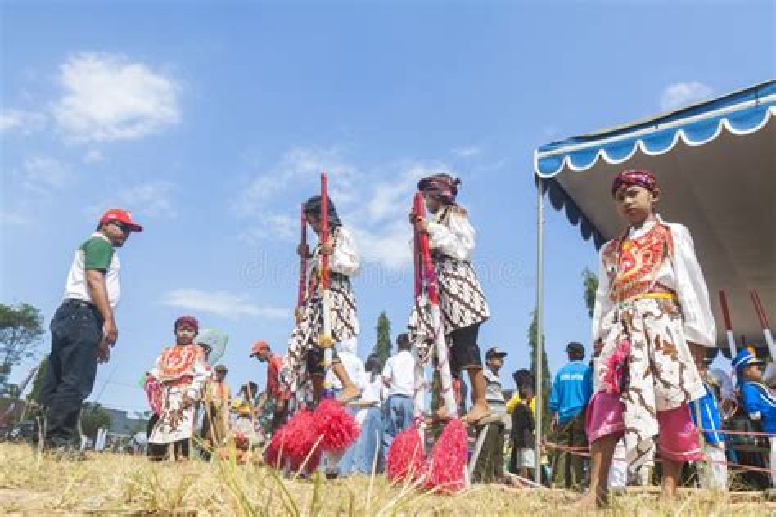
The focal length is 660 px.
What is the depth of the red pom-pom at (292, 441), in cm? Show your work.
Opposite edges: (305, 410), (305, 473)
True size ≈ 33.2 cm
Size in pixels = 473 − 410 = 63 px
Depth = focal length × true size / size in pixels = 660 × 33.2 / 63 = 347.8 cm
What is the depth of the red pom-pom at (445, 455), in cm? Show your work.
Opposite edges: (457, 418), (441, 493)
True size ≈ 35.9 cm
Size in pixels = √((457 − 441)² + (493 − 418)²) = 77 px
Depth = focal length × true size / size in pixels = 660 × 35.9 / 77 = 307.7 cm
